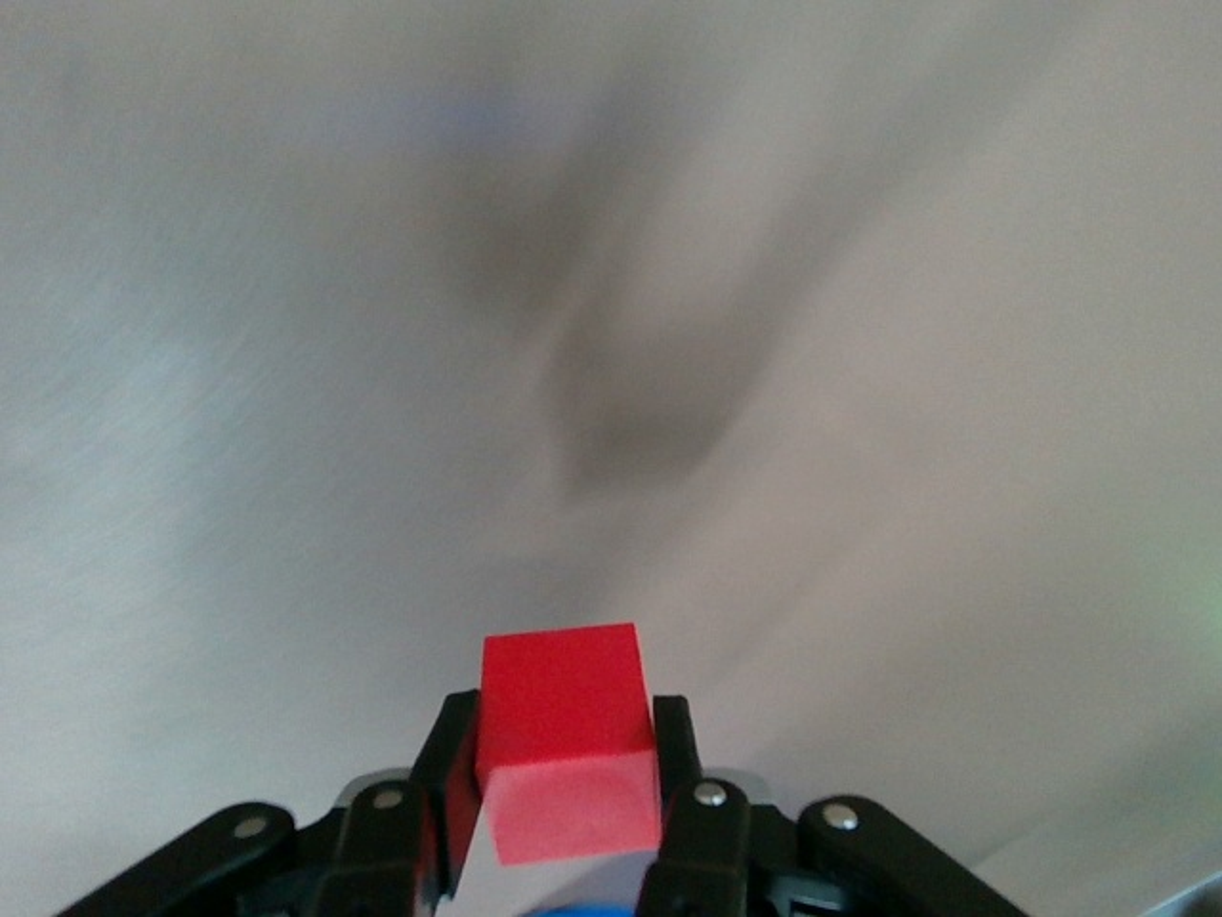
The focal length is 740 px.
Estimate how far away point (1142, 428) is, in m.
0.254
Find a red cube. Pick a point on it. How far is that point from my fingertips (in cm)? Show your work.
Where the fingertips would meet: at (567, 730), depth ≈ 16.4 cm
Red cube: at (566, 753), depth ≈ 13.8 cm
Ahead = object depth - fingertip depth = 13.8 - 16.4 = -2.6 cm
Right of the fingertips ≈ 0.1 cm
Down from the fingertips ≈ -0.5 cm
Total distance = √(ahead² + right² + down²) = √((-2.6)² + 0.1² + (-0.5)²) = 2.6 cm
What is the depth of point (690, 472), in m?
0.226
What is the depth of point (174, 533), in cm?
20.3
